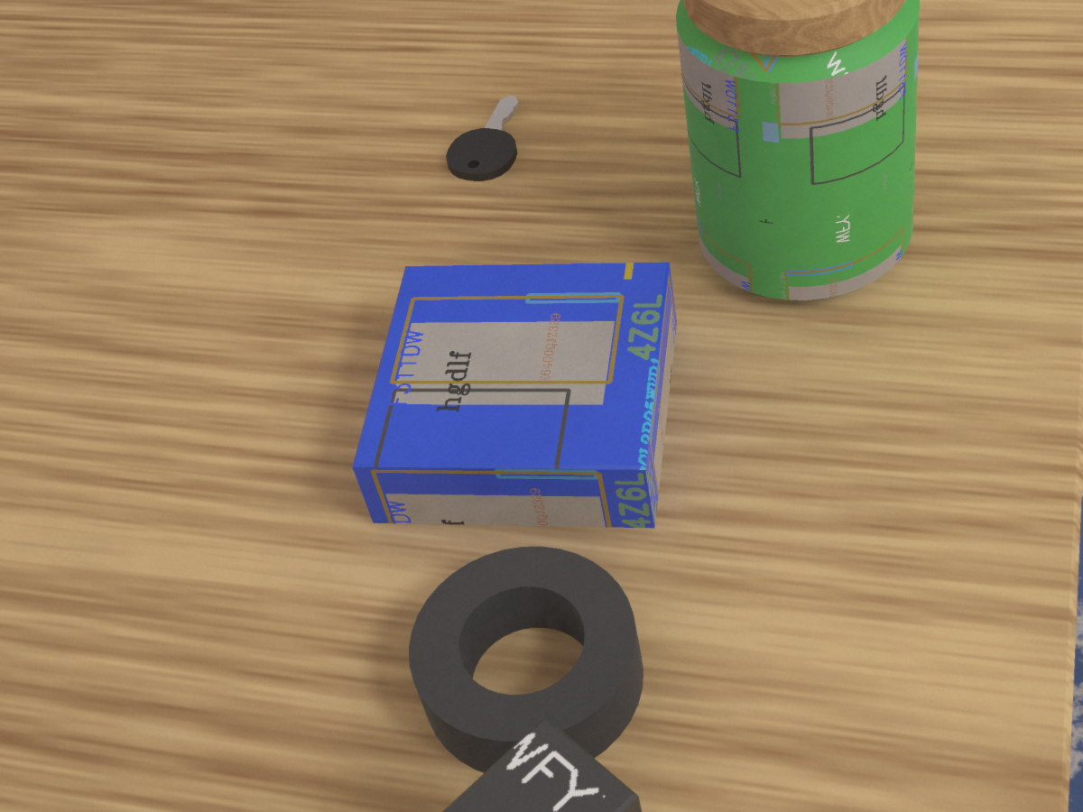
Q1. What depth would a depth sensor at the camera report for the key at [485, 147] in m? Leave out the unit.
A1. 0.562

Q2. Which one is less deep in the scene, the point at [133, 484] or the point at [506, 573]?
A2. point at [506, 573]

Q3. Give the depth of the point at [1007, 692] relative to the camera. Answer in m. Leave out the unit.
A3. 0.398

